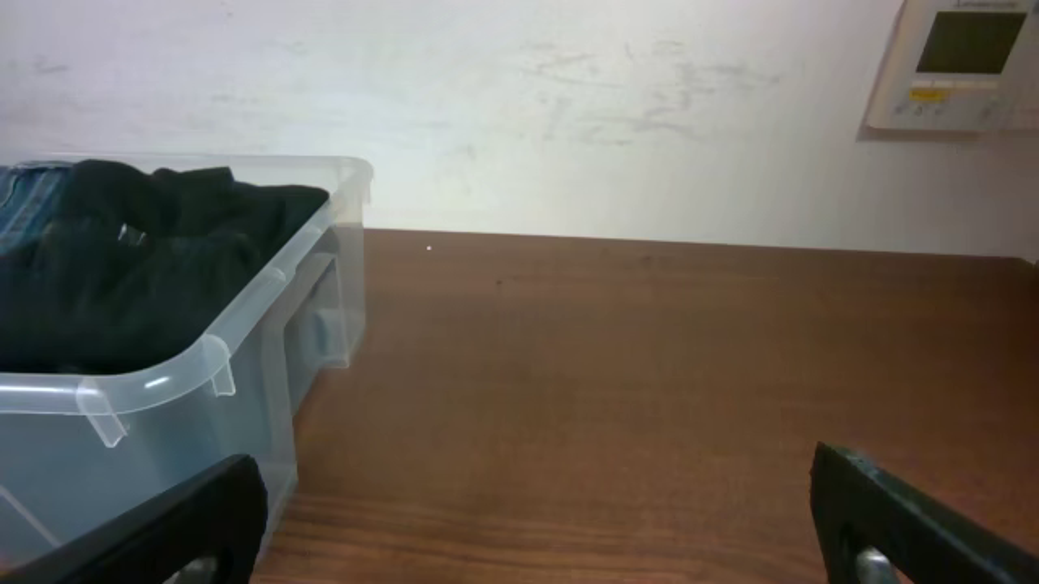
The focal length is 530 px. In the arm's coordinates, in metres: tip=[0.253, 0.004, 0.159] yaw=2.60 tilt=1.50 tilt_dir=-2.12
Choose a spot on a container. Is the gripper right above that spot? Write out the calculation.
Container: at (109, 437)
Spot straight below the gripper: below the image
Offset right in the image ≈ -0.138 m
Offset up in the image ≈ 0.067 m
Image right, in the arm's axes = (cos(yaw), sin(yaw)) = (cos(2.60), sin(2.60)) = (-0.857, 0.516)
Image up, in the arm's axes = (-sin(yaw), cos(yaw)) = (-0.516, -0.857)
Move = offset right * image right + offset up * image up = -0.138 * (-0.857, 0.516) + 0.067 * (-0.516, -0.857) = (0.084, -0.129) m
Target = tip + move = (0.253, 0.004) + (0.084, -0.129) = (0.337, -0.125) m
Length of the move = sqrt(0.084^2 + (-0.129)^2) = 0.154 m
Lined up (within 0.02 m)? 0.154 >= 0.02, so no
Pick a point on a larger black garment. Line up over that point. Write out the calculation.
Larger black garment: at (156, 242)
Spot straight below the gripper: below the image
Offset right in the image ≈ -0.177 m
Offset up in the image ≈ 0.171 m
Image right, in the arm's axes = (cos(yaw), sin(yaw)) = (cos(2.60), sin(2.60)) = (-0.857, 0.516)
Image up, in the arm's axes = (-sin(yaw), cos(yaw)) = (-0.516, -0.857)
Move = offset right * image right + offset up * image up = -0.177 * (-0.857, 0.516) + 0.171 * (-0.516, -0.857) = (0.063, -0.238) m
Target = tip + move = (0.253, 0.004) + (0.063, -0.238) = (0.316, -0.234) m
Length of the move = sqrt(0.063^2 + (-0.238)^2) = 0.246 m
Lined up to begin with (within 0.02 m)? 0.246 >= 0.02, so no
